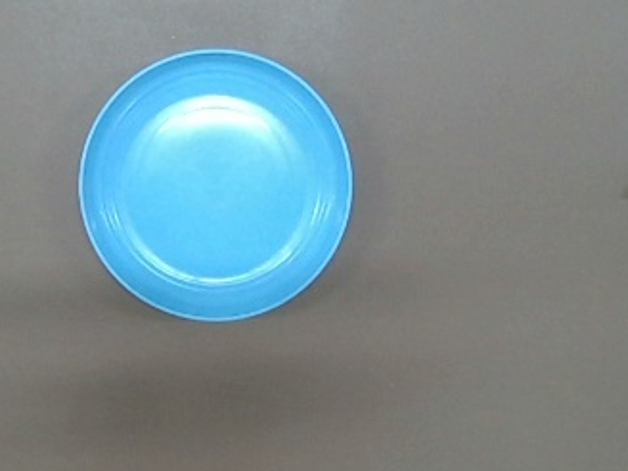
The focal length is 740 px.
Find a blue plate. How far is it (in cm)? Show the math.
Pixel: (215, 184)
Edge pixels: (81, 185), (351, 185)
Size in pixels = 351 − 81 = 270 px
Real size ≈ 19.6 cm
Distance = focal length × real size / size in pixels = 740 × 19.6 / 270 = 53.7 cm
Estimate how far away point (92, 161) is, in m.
0.538
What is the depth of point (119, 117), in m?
0.539
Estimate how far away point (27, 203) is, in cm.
56.0
